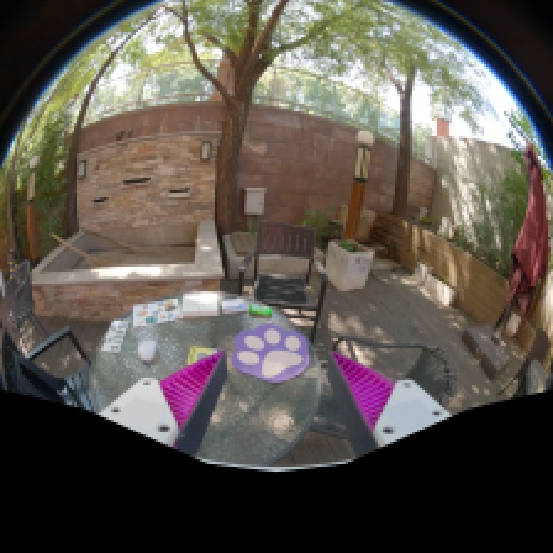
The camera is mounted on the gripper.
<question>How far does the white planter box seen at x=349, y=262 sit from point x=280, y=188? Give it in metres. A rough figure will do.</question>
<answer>That's roughly 2.01 metres.</answer>
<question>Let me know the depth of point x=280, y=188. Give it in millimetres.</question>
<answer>3644 millimetres, roughly.</answer>
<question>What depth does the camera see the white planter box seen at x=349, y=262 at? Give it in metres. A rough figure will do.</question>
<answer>2.44 metres or so.</answer>
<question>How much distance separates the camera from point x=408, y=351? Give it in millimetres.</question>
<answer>About 1705 millimetres from the camera.</answer>
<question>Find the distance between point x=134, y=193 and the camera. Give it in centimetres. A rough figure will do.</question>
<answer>About 265 centimetres from the camera.</answer>
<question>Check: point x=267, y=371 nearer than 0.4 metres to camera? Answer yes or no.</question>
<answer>no</answer>
